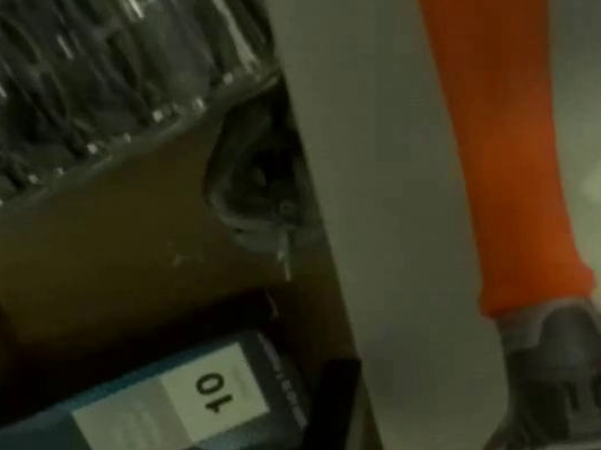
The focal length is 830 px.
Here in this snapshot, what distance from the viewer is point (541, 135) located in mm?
140

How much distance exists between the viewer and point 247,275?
7.73 inches

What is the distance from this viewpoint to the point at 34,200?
0.19m

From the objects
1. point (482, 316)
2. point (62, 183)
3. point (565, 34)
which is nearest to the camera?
point (565, 34)

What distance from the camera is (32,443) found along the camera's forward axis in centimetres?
18.0

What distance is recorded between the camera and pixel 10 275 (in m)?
0.21

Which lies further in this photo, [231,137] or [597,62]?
[231,137]

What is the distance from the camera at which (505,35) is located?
5.32 inches

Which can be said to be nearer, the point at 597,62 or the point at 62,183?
the point at 597,62

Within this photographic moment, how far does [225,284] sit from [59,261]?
1.56 inches

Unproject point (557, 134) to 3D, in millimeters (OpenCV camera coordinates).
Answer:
(44, -16, 139)

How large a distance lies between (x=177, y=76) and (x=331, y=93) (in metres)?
0.04

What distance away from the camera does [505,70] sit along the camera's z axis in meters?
0.14

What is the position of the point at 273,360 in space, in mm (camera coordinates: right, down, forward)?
(-6, 30, 185)

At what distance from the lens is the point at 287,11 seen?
0.14m

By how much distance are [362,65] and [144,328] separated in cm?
9.5

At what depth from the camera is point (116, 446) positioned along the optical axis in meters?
0.18

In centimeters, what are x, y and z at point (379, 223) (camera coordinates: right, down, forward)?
(1.5, 0.0, 15.3)

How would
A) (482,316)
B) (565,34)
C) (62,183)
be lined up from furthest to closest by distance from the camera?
(62,183), (482,316), (565,34)

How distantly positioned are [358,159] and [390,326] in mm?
34

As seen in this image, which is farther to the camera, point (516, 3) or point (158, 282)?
point (158, 282)

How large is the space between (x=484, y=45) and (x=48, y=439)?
0.393ft
